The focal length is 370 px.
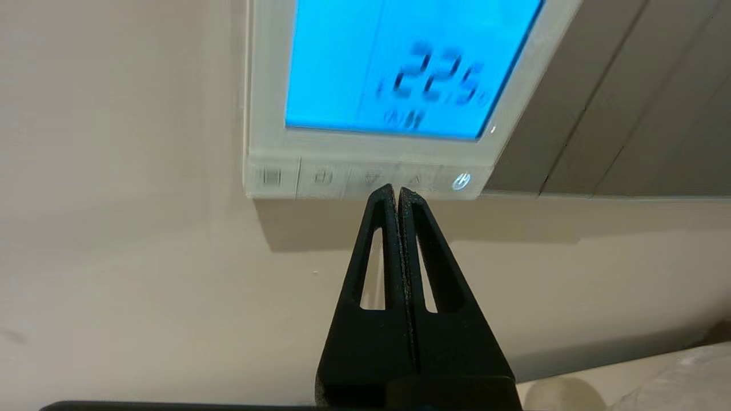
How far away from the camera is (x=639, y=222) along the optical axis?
234 millimetres

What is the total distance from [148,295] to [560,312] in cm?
28.2

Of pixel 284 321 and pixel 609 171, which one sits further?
pixel 284 321

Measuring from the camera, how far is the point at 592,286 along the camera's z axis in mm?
275

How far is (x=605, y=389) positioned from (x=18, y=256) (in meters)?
0.403

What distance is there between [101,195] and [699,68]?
0.224m

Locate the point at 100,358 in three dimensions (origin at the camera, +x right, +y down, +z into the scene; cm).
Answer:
(-13.1, 7.3, 18.0)

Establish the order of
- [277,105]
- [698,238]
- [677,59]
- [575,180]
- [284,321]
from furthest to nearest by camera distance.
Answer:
[698,238], [284,321], [575,180], [677,59], [277,105]

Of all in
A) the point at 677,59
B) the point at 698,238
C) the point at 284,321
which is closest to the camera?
the point at 677,59

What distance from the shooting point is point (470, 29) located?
0.104m

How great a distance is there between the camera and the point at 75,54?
0.098 m

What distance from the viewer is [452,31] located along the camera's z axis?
0.337 feet

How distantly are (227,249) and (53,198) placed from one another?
61 mm

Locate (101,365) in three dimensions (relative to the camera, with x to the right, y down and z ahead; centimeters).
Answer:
(-13.3, 7.7, 18.4)

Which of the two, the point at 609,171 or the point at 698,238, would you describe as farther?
the point at 698,238

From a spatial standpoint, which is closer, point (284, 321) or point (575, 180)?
point (575, 180)

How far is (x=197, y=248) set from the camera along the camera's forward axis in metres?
0.152

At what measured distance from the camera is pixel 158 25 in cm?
9.8

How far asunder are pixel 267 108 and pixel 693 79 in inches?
6.33

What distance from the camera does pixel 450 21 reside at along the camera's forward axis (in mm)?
101

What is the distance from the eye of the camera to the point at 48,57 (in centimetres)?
9.7

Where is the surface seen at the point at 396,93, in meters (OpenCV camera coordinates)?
(0.009, -0.035, 0.111)

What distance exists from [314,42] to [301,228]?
84 mm
